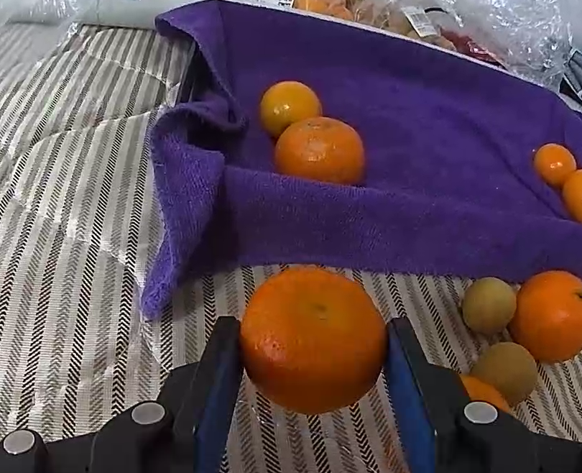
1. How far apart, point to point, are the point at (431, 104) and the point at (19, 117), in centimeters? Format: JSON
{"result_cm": 28.3}
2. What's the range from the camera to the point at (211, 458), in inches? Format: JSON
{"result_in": 3.0}
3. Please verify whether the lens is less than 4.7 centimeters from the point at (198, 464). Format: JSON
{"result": false}
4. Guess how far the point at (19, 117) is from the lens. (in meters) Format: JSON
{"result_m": 0.209}
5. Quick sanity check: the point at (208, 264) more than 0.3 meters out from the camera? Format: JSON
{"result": false}
